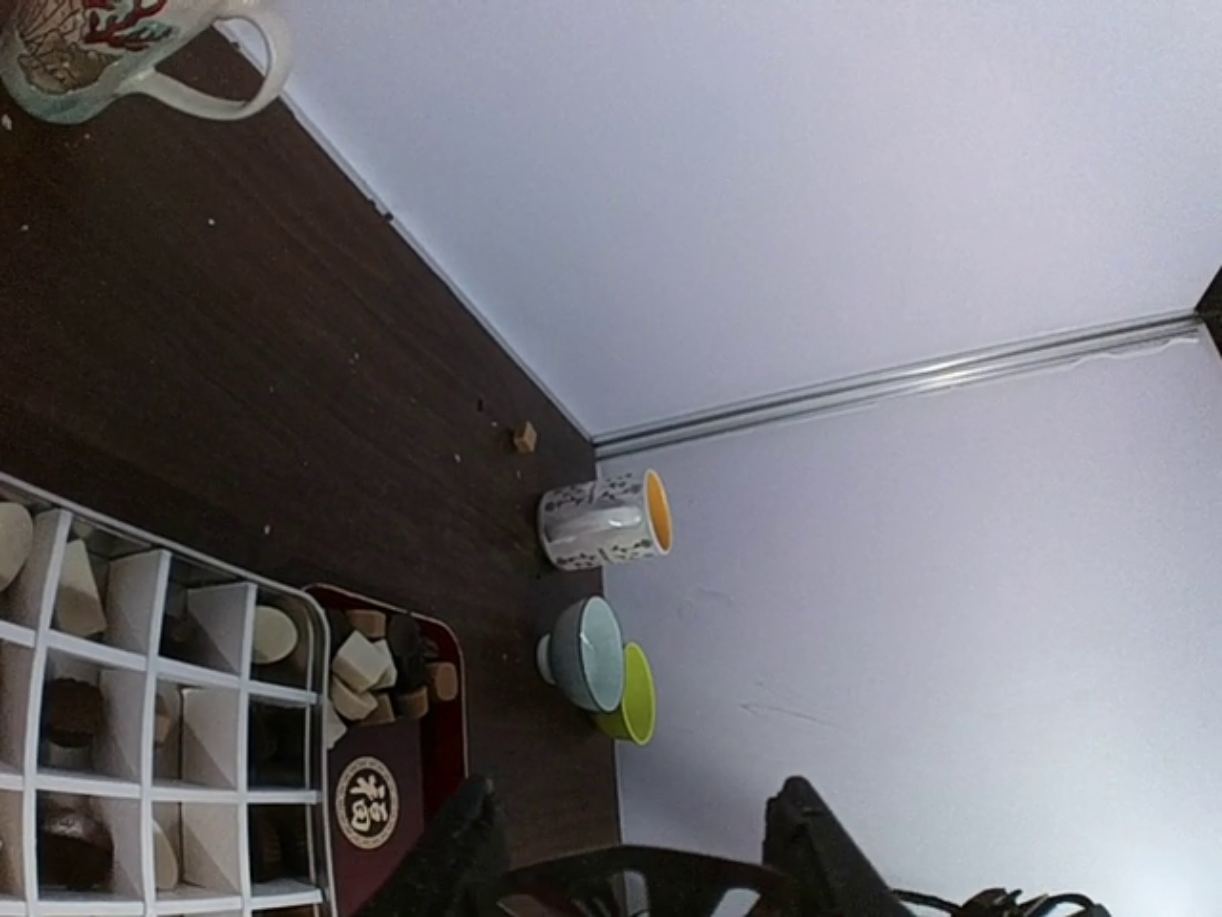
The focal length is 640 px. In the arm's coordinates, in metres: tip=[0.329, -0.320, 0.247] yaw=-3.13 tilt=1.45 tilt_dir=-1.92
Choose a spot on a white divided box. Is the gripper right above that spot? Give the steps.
White divided box: pixel (176, 744)
Where the gripper would land: (33, 762)
Error right in the picture ≈ 0.055 m
Error up in the picture ≈ 0.036 m
Picture right, in the arm's axes = (cos(yaw), sin(yaw)) = (cos(-3.13), sin(-3.13)) = (-1.000, -0.012)
Picture up, in the arm's axes = (-sin(yaw), cos(yaw)) = (0.012, -1.000)
Move = error right × picture right + error up × picture up = 0.055 × (-1.000, -0.012) + 0.036 × (0.012, -1.000) = (-0.055, -0.037) m
Goal = tip + move = (0.329, -0.320) + (-0.055, -0.037) = (0.274, -0.357) m
Length of the move = √((-0.055)² + (-0.037)²) = 0.066 m
Lined up (within 0.02 m)? 0.066 ≥ 0.02, so no
